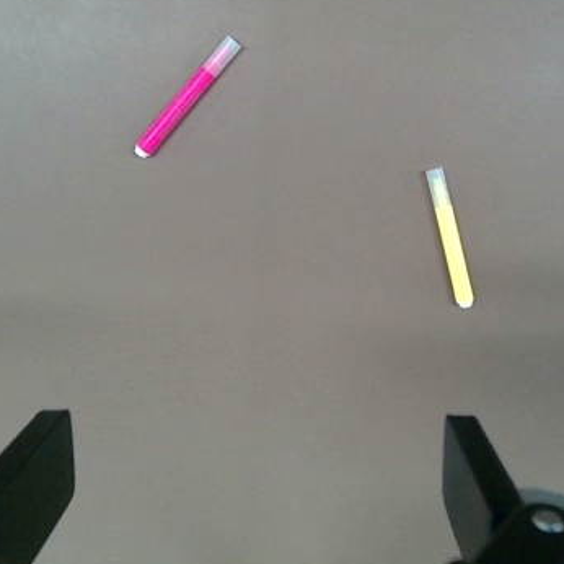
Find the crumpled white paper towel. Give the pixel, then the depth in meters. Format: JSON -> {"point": null, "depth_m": null}
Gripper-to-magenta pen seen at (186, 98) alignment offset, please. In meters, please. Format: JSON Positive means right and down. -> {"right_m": -0.092, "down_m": -0.103}
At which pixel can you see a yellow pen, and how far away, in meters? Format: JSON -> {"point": [447, 238], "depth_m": 0.579}
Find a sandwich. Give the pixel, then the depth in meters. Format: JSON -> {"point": null, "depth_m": null}
